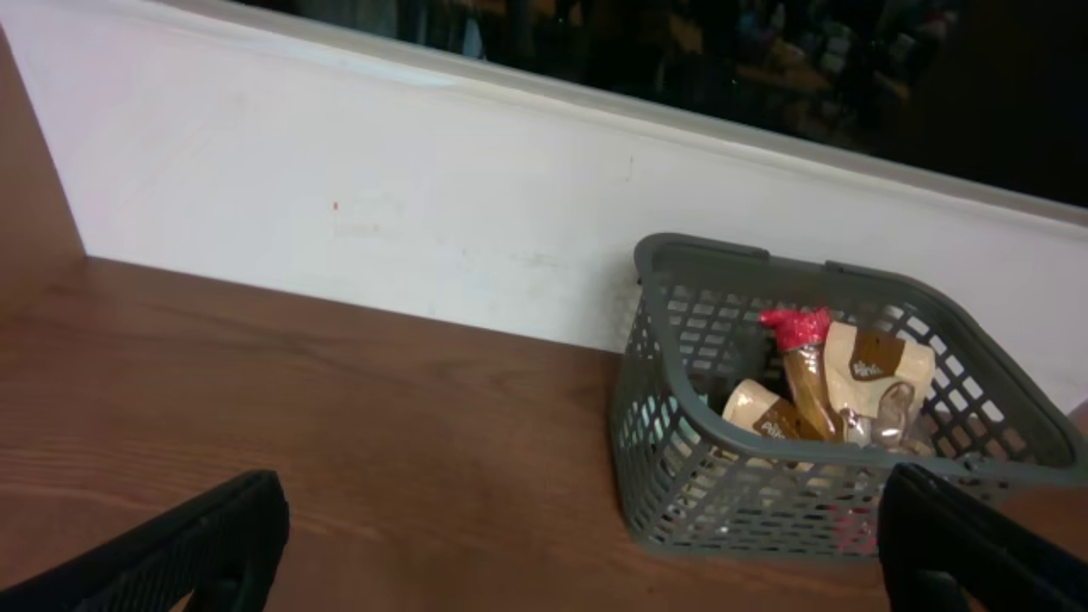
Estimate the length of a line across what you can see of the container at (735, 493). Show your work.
True size ≈ 35.0 cm
Edges: (829, 557), (877, 272)
Size in the image = √((877 - 829)² + (557 - 272)²) = 289 px
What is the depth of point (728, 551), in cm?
63.5
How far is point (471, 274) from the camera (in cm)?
79.7
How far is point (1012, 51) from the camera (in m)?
0.654
